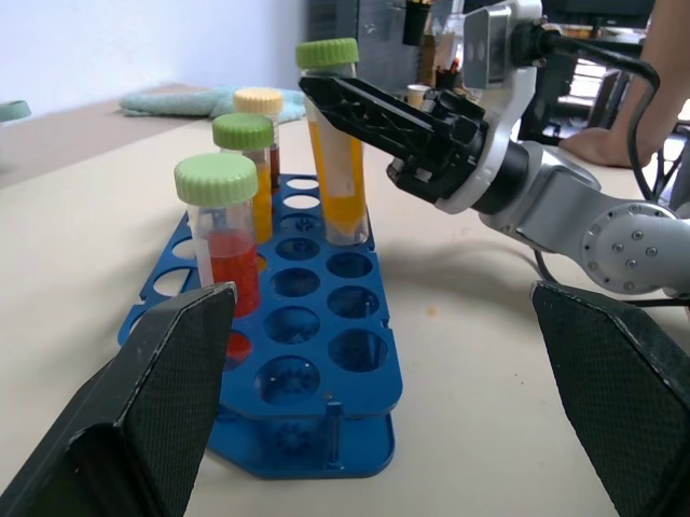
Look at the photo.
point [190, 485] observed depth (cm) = 7.4
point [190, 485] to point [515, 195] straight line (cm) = 24.5
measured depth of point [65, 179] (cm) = 42.9
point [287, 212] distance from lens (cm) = 30.5
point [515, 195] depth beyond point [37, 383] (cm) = 4.8
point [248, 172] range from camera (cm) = 17.8
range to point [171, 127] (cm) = 60.6
